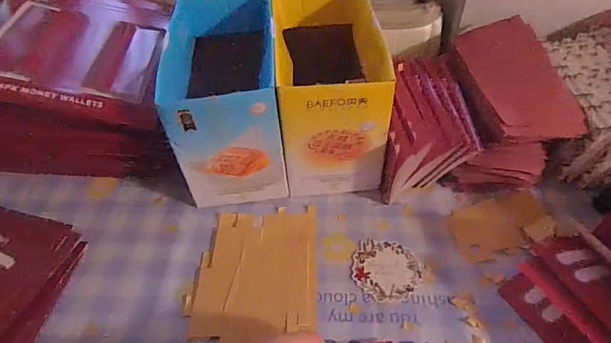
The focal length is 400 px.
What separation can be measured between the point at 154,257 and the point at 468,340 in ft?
1.062

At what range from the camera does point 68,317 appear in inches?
15.41

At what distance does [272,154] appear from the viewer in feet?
1.412

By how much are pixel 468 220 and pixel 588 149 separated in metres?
0.152

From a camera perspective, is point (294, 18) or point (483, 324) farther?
point (294, 18)

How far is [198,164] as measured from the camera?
42.4 cm

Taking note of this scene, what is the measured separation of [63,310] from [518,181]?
1.665ft

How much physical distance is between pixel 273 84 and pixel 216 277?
20.4 cm

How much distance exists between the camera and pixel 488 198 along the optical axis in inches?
18.35

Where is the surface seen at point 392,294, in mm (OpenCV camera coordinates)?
(85, 122, 398)

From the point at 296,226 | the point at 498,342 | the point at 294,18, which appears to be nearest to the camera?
the point at 498,342

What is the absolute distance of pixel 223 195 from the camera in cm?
46.4

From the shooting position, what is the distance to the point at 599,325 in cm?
32.8

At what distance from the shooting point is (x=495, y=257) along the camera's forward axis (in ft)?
1.359

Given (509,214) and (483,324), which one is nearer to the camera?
(483,324)

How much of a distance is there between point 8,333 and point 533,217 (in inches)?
20.82

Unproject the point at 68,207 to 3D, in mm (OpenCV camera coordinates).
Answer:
(-283, 43, 484)

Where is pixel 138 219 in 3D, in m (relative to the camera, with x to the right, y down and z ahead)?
(-0.195, 0.056, 0.473)

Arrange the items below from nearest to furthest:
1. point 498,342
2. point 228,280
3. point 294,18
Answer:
point 498,342
point 228,280
point 294,18

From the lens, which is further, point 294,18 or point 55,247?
point 294,18

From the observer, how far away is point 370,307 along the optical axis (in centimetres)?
39.2

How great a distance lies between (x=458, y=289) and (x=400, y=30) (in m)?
0.351

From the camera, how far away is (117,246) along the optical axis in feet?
1.469
